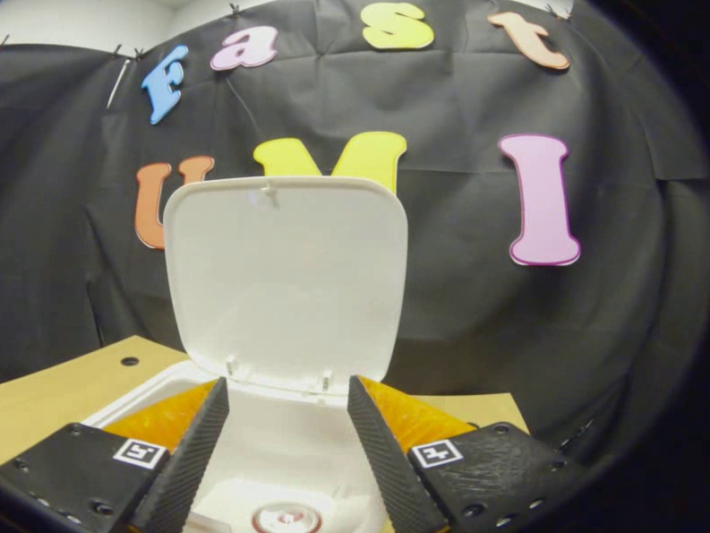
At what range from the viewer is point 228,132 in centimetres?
63.0

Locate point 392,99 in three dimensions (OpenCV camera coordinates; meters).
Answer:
(0.108, -0.420, 0.543)

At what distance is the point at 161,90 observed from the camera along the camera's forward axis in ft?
2.14

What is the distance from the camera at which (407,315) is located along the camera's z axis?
58.7 cm

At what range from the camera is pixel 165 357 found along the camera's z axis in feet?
2.14

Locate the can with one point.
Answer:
(285, 521)

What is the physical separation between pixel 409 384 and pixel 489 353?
0.652 feet

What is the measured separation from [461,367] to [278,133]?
750 millimetres

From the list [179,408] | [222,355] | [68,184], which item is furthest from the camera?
[68,184]

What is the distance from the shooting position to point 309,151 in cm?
59.5

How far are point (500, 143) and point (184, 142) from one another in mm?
837

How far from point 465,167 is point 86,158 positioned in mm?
1291

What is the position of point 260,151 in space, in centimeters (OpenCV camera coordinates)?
(-22.0, -31.9, 61.5)

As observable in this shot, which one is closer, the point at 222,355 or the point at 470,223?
the point at 222,355

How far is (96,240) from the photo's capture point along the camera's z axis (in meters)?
0.73

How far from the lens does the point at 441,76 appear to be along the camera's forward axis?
0.51 m

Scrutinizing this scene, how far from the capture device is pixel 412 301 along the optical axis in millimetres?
582

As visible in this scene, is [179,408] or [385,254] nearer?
[179,408]
